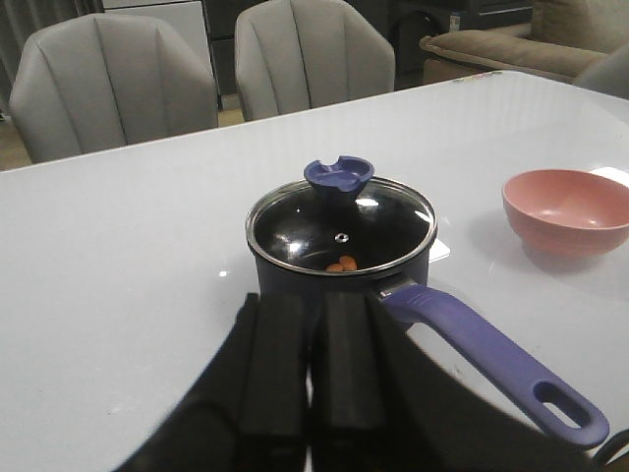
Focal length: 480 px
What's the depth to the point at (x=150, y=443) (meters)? 0.067 meters
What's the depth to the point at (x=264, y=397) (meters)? 0.082 meters
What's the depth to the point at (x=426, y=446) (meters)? 0.067 meters
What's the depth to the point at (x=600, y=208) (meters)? 0.547 meters
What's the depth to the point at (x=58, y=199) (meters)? 0.711 meters
